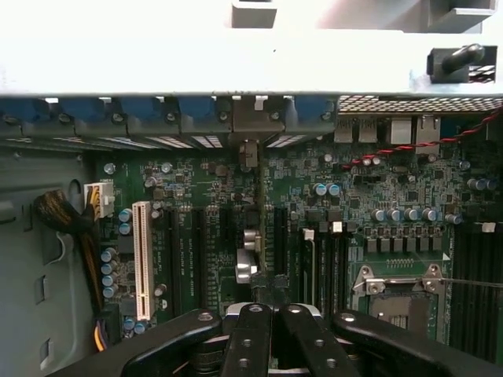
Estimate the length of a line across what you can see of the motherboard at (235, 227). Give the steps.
Actual size ≈ 27.9 cm
Endpoints: (99, 225), (458, 231)
Apparent size = √((458 − 99)² + (231 − 225)²) = 359 px
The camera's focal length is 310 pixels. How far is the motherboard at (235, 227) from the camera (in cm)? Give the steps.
Distance from the camera = focal length × actual size ÷ apparent size = 310 × 27.9 ÷ 359 = 24.1 cm
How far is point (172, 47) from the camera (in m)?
0.079
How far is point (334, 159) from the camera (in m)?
0.235
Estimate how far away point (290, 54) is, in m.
0.081
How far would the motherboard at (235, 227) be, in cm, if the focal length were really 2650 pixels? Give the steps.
Distance from the camera = focal length × actual size ÷ apparent size = 2650 × 27.9 ÷ 359 = 205.9 cm
